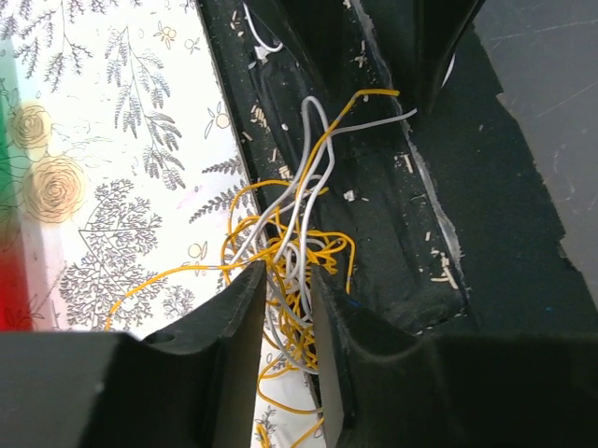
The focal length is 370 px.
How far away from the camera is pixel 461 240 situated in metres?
0.185

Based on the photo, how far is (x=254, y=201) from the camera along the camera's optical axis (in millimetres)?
197

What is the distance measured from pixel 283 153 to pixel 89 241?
0.118 meters

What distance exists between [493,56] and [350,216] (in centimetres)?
11.6

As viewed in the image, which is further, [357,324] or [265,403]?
[265,403]

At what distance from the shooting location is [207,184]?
7.83 inches

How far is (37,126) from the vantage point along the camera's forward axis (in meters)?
0.212

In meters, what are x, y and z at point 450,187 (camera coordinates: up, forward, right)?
(0.021, 0.189, 0.082)

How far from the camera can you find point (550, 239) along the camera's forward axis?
18.1 centimetres

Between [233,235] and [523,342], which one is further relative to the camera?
[233,235]

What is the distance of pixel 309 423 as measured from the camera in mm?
179

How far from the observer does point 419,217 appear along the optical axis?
0.190 metres

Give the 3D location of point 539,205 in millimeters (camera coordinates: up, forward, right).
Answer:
(11, 184, 126)

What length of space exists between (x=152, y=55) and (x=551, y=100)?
0.221 meters

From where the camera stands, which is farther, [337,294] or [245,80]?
[245,80]

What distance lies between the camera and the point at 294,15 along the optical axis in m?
0.131

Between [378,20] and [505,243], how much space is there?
13.9 cm

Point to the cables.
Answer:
[291, 245]
